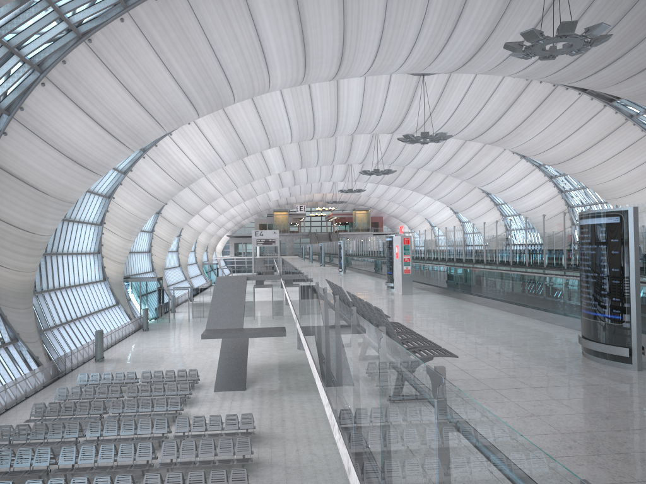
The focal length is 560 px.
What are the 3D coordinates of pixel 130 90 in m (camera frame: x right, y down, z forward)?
(-8.81, -6.96, 25.65)

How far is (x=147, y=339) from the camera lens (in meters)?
41.3

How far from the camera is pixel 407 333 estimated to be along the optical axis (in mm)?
6485

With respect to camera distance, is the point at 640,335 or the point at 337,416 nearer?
the point at 337,416

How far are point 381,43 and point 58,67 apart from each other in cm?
1519

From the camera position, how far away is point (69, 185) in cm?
2817

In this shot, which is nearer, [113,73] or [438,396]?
[438,396]

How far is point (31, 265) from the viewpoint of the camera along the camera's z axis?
28.9 meters

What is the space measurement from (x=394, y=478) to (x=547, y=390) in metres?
3.69

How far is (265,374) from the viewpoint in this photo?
2885 cm

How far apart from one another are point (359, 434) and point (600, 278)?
15.1 ft

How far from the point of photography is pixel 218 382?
2628cm

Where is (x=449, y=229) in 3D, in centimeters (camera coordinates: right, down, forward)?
(480, -49, 2121)

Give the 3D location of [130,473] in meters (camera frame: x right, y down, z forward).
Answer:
(-5.60, 6.76, 16.30)

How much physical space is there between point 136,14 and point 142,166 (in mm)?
20970

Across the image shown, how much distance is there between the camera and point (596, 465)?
370cm

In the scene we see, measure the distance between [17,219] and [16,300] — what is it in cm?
430

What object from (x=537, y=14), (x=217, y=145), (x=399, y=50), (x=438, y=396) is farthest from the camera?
(x=217, y=145)

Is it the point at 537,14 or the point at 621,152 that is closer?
the point at 537,14

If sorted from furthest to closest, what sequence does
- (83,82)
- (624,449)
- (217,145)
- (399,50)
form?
(217,145) → (399,50) → (83,82) → (624,449)

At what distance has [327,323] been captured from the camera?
5.45 meters

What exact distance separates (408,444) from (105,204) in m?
44.3

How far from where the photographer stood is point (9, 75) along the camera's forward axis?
21.8 m
